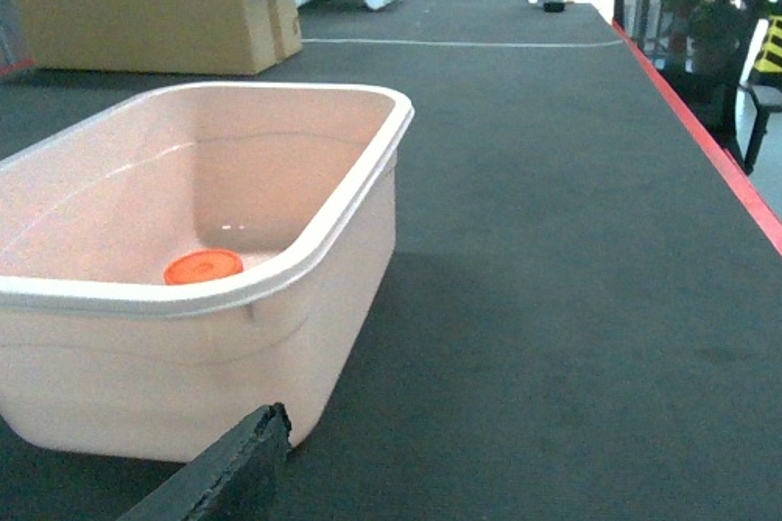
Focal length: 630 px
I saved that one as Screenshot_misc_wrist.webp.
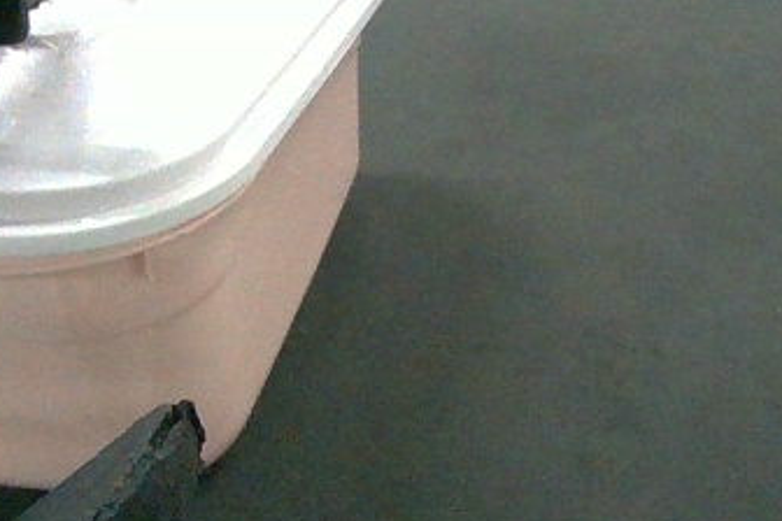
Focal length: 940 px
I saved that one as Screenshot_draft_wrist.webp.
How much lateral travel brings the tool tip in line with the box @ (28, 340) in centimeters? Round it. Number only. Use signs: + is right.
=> -16
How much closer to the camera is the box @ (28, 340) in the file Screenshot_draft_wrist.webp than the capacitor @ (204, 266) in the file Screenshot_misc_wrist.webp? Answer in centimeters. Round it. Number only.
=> 10
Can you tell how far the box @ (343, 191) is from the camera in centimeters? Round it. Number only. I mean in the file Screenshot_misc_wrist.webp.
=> 35
